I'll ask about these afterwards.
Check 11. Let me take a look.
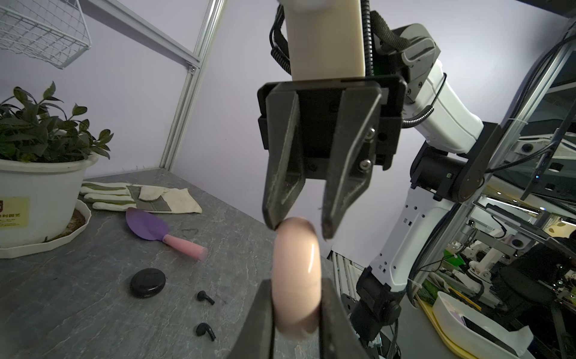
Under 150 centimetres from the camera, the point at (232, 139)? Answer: yes
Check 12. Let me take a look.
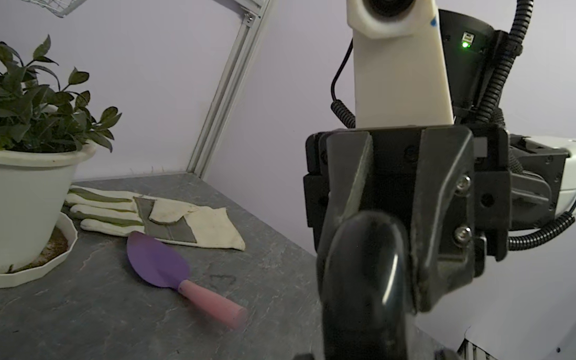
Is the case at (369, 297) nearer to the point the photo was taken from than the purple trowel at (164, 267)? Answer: yes
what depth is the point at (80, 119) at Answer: 42.1 centimetres
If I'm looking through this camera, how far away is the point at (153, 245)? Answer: 56.8 centimetres
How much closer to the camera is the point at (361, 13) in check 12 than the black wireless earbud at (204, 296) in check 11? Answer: 21.8 centimetres
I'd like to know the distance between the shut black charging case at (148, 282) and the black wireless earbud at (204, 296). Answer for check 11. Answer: 9.3 centimetres
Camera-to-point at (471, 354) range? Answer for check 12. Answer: 64.9 centimetres
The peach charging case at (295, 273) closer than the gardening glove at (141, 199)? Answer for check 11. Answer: yes
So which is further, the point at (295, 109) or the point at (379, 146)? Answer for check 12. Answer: the point at (295, 109)
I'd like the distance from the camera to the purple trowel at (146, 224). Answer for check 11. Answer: 45.4 centimetres
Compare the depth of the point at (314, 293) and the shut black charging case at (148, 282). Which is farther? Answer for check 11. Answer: the shut black charging case at (148, 282)
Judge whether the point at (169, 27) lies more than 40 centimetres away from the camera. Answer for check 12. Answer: yes
